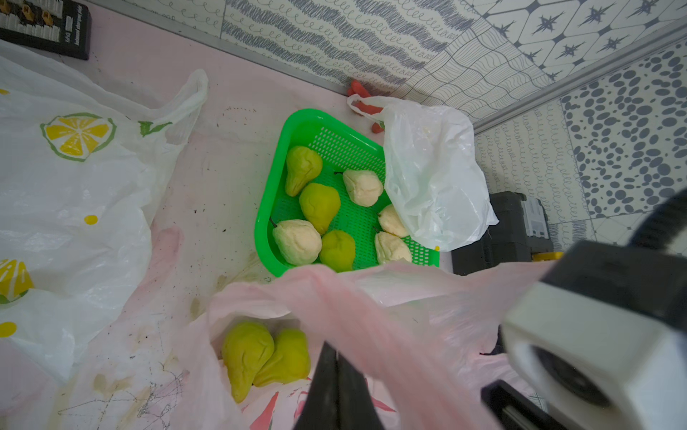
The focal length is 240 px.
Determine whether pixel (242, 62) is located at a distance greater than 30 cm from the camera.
yes

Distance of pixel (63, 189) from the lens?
25.7 cm

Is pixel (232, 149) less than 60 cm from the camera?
yes

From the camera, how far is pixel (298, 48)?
49.1 cm

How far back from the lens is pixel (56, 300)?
23.1 cm

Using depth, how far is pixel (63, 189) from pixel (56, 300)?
10.8 cm

